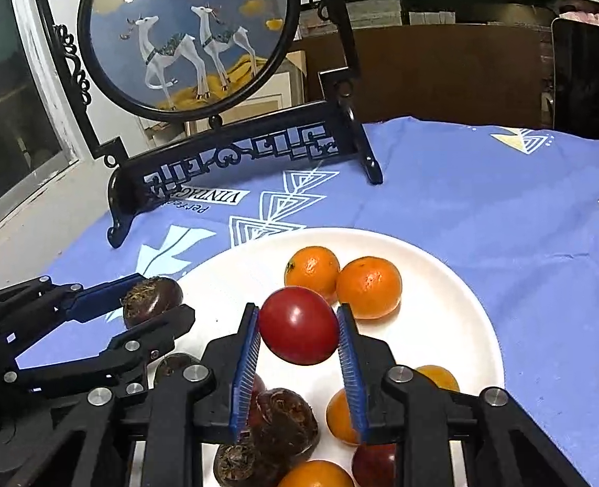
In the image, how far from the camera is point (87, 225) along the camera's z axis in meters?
1.160

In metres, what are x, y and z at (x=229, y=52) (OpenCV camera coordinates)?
(-0.087, -0.235, 0.343)

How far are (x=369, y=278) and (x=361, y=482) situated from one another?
0.125m

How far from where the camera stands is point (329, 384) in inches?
7.58

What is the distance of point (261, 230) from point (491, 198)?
0.835 feet

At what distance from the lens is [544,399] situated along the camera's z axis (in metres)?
0.138

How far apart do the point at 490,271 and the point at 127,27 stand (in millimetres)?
491

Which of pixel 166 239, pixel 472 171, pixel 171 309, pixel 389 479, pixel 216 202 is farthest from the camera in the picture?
pixel 216 202

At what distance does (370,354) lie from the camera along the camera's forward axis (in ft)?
0.292

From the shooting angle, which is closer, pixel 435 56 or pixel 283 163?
pixel 283 163

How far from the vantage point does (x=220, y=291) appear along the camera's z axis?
0.266 metres

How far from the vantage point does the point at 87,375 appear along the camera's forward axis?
10.2cm

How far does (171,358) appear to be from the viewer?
0.201 m

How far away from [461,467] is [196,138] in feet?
1.470

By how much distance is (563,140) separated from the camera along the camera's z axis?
34.8 centimetres

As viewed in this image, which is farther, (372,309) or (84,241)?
(84,241)

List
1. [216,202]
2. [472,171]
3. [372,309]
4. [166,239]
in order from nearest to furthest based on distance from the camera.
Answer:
[372,309] < [472,171] < [166,239] < [216,202]

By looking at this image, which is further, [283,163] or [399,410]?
[283,163]

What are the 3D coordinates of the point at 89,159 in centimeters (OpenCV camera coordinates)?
(-88.4, -34.4, 111.5)

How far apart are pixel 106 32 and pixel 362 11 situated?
905 millimetres

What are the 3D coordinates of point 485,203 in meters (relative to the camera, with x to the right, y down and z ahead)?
(0.193, -0.040, 0.294)

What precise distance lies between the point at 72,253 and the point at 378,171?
472 mm

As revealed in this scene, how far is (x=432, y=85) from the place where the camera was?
0.883 metres
